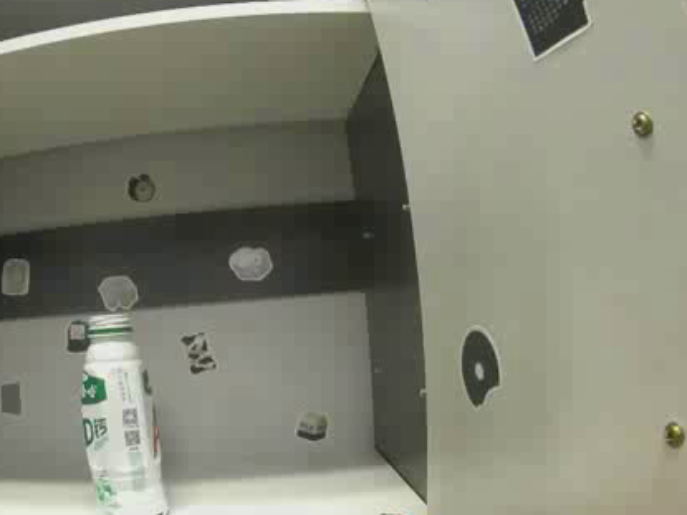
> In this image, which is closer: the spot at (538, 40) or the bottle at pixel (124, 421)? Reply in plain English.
Out of the spot at (538, 40) and the bottle at pixel (124, 421), closest to the camera is the spot at (538, 40).
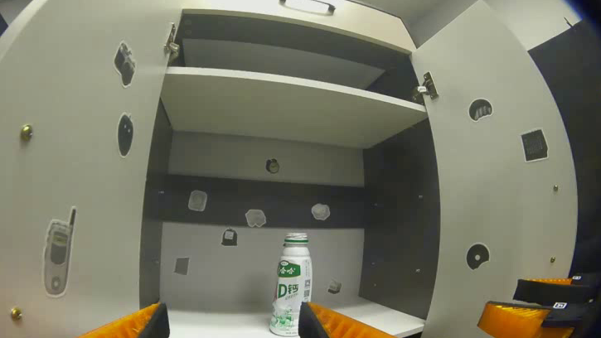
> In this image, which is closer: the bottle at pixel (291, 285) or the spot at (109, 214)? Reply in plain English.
Out of the bottle at pixel (291, 285) and the spot at (109, 214), closest to the camera is the spot at (109, 214).
